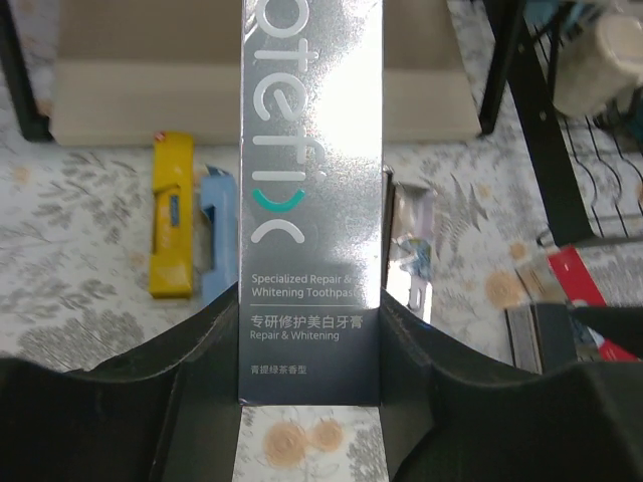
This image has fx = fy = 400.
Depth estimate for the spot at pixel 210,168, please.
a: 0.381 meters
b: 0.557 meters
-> a
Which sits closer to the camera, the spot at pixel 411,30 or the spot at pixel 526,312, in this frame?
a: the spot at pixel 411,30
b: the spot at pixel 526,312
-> b
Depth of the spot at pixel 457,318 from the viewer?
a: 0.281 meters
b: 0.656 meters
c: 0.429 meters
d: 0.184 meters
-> c
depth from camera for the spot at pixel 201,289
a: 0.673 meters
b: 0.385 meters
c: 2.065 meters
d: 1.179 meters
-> b
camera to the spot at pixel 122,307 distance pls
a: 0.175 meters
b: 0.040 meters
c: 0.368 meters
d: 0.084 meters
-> c
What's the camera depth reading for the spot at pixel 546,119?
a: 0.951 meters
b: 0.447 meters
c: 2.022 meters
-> b
